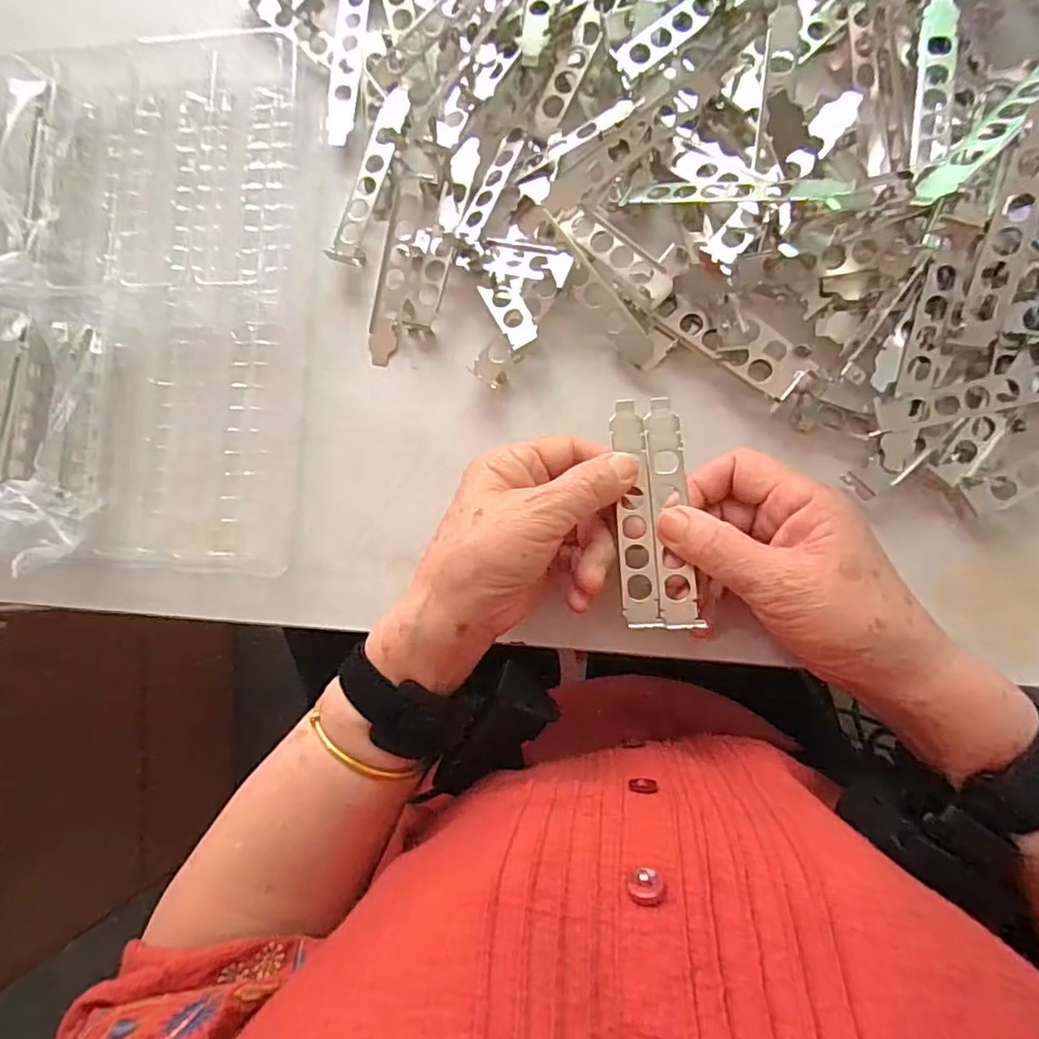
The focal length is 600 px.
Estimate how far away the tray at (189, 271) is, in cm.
38.9
